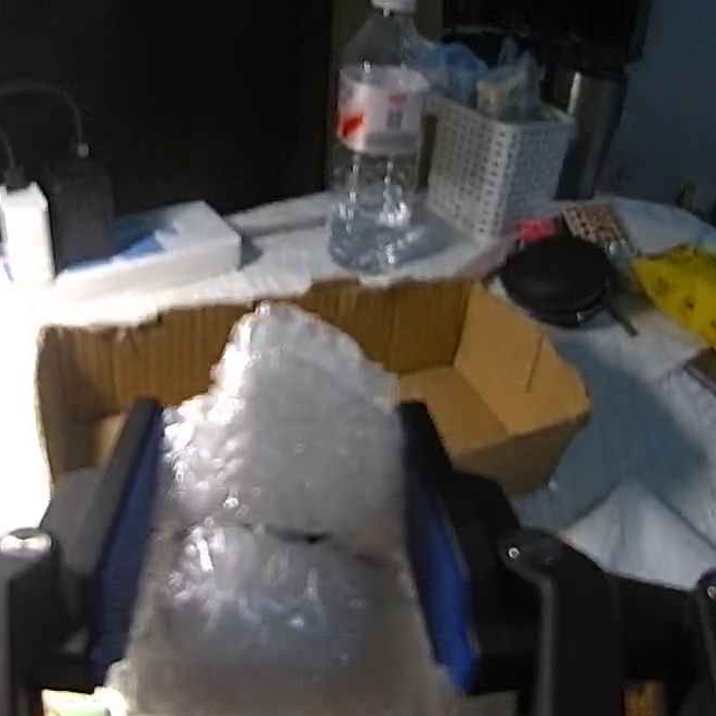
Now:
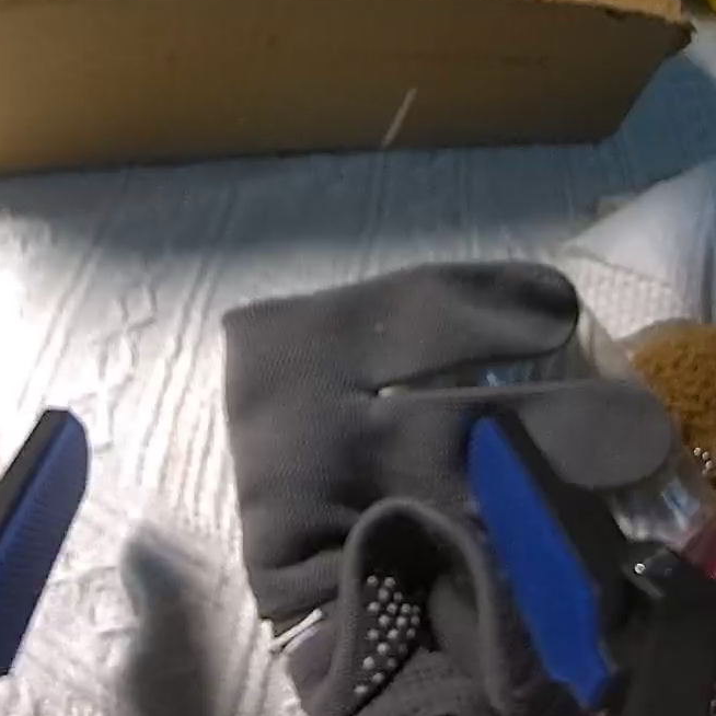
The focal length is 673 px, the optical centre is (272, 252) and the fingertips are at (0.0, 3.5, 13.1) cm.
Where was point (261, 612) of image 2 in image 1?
out of view
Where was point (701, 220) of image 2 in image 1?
[606, 544]
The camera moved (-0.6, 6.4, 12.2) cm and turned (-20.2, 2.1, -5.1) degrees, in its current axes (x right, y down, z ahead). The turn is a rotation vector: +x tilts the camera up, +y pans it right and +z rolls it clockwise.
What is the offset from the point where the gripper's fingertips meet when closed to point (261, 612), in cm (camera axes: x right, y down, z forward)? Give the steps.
In image 1: out of view, so can't triangulate
Depth by eye ~ 11.8 cm
Right of the camera ~ -0.2 cm
Down from the camera ~ 7.0 cm
Offset = (right, down, depth) - fingertips = (-0.2, 7.0, 11.8) - (0.0, 3.5, 13.1) = (-0.2, 3.5, -1.3) cm
Would closing now pinch that exact spot? no
